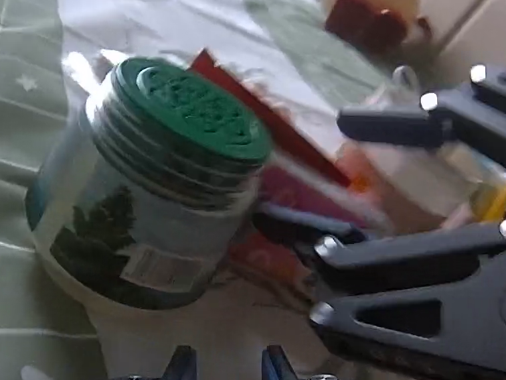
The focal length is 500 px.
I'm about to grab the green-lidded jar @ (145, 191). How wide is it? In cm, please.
7.2

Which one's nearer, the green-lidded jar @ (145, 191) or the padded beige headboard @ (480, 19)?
green-lidded jar

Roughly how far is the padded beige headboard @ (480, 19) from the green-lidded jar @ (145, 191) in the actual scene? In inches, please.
41.1

